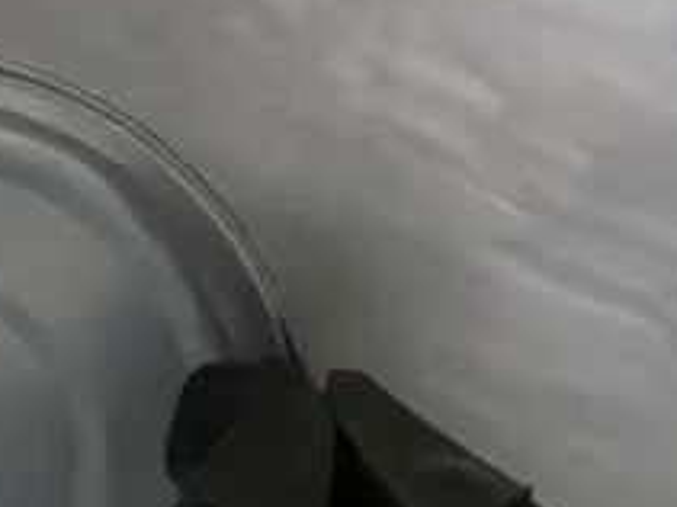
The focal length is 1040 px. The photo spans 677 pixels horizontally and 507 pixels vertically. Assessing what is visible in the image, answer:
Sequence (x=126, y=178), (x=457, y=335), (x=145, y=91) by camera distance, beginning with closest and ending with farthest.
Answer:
1. (x=126, y=178)
2. (x=457, y=335)
3. (x=145, y=91)

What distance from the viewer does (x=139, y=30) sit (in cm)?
14.9

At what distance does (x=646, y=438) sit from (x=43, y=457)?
6.6 centimetres

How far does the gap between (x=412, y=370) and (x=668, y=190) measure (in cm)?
3.8

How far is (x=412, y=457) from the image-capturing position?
82 millimetres

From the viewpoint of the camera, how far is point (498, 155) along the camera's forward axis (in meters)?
0.124

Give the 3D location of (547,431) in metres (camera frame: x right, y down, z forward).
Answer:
(0.024, 0.021, 0.123)

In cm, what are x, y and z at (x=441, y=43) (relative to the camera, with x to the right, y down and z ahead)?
(1.2, -2.6, 12.6)

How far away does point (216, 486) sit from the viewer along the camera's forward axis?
75mm

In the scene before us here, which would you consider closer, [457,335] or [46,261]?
[46,261]

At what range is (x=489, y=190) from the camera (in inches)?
4.90

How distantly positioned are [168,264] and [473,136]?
41 mm

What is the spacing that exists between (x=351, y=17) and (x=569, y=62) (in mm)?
29

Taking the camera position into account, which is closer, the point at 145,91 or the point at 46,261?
the point at 46,261

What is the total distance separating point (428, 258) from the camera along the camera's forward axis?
0.129 meters

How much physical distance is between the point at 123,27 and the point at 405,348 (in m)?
0.064

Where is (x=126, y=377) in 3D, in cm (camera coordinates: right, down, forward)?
(-2.3, 1.3, 10.8)

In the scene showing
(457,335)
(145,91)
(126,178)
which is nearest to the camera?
(126,178)

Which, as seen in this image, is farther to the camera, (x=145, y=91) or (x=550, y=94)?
(x=145, y=91)

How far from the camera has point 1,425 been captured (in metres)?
0.108

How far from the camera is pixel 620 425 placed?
0.119m

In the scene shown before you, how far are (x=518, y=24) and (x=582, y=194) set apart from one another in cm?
2.1

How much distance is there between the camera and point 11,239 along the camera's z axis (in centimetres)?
10.6
